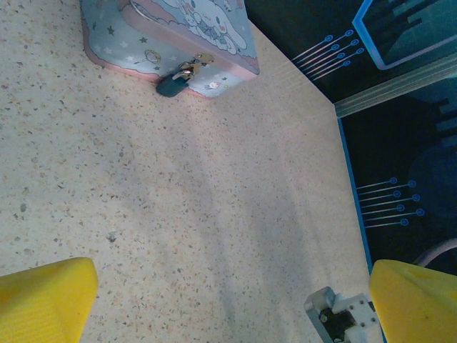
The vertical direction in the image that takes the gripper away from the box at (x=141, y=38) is down.
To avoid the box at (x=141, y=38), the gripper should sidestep right.
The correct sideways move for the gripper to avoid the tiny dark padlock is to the right.
